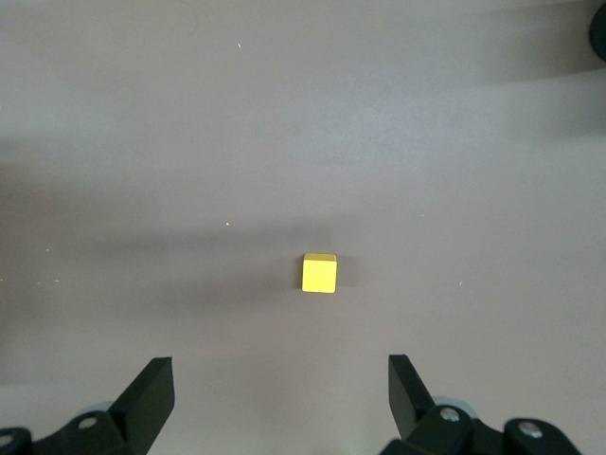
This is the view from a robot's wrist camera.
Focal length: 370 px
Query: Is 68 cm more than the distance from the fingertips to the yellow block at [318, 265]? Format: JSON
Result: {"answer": true}
